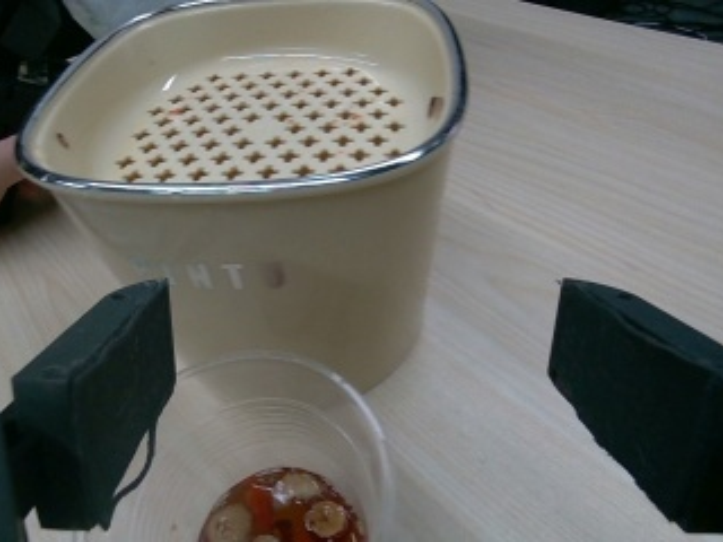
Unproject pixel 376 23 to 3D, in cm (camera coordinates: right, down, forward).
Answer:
(0.6, -10.7, 21.3)

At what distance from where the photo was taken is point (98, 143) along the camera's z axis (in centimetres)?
17.9

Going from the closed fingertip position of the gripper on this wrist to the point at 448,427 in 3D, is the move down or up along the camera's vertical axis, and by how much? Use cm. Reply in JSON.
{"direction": "down", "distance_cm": 6.1}

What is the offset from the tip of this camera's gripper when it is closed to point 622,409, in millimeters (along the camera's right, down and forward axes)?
(43, 16, -30)

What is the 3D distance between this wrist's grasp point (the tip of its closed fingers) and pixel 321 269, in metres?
0.039

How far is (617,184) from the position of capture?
12.69 inches

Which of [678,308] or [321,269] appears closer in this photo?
[321,269]

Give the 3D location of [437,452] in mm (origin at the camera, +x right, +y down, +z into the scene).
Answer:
(31, 75, 206)

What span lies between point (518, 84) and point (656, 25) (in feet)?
6.190

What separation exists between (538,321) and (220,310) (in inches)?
6.36

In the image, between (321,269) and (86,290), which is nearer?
(321,269)

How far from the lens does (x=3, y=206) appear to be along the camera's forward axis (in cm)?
29.9

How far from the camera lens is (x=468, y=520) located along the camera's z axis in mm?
189

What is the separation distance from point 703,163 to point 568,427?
22.4 cm

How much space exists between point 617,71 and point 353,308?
0.375 m

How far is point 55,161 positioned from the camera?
15.0 cm

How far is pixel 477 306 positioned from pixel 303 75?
0.141 metres

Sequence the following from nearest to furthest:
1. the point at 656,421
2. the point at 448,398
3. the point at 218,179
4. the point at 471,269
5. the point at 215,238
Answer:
the point at 656,421 → the point at 215,238 → the point at 218,179 → the point at 448,398 → the point at 471,269

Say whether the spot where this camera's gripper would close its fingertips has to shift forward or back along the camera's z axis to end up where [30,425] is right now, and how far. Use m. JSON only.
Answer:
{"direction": "back", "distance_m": 0.052}

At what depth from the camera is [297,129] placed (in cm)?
19.1

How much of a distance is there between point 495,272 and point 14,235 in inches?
11.95

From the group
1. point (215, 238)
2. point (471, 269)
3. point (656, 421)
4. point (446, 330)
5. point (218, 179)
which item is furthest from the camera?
point (471, 269)

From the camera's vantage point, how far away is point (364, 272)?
0.158 metres

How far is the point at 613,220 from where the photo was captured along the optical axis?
0.984ft

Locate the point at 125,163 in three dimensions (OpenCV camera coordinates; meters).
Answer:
(-0.091, -0.041, 0.181)

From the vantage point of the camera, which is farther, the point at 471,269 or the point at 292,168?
the point at 471,269

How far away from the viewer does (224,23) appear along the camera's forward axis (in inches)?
8.60
